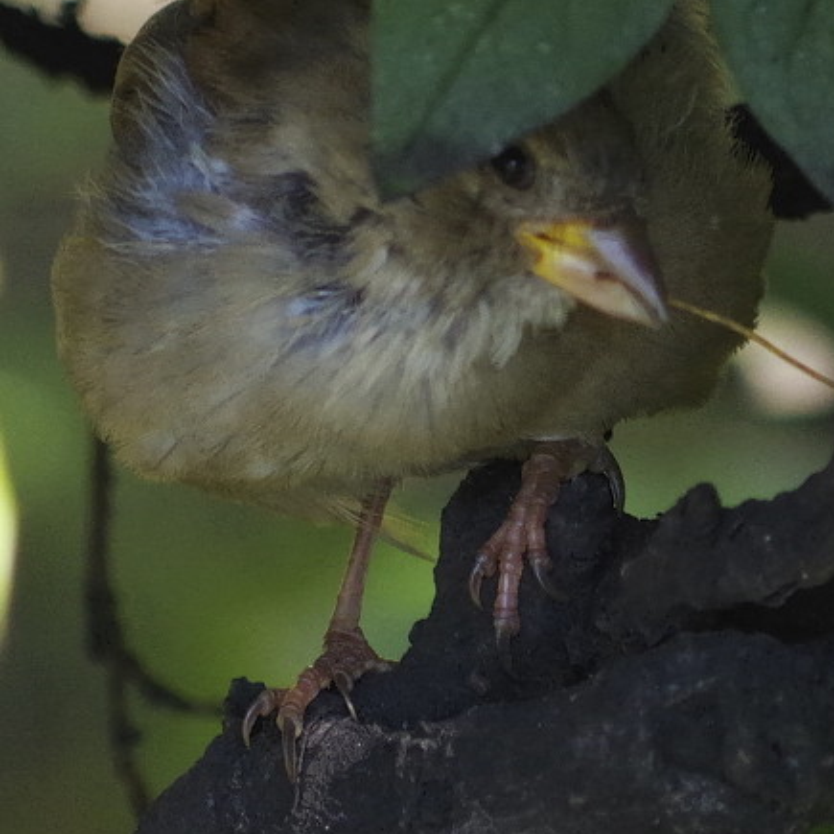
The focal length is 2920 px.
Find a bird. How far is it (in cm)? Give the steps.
Position in the image: (374, 284)
Edge pixels: (60, 254), (758, 284)
Size in pixels = √((758 - 60)² + (284 - 254)²) = 699 px
Physical size ≈ 7.8 cm
Distance = focal length · physical size / size in pixels = 2920 · 7.8 / 699 = 32.6 cm
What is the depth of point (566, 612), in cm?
30.5
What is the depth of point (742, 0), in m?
0.233
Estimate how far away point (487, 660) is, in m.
0.304
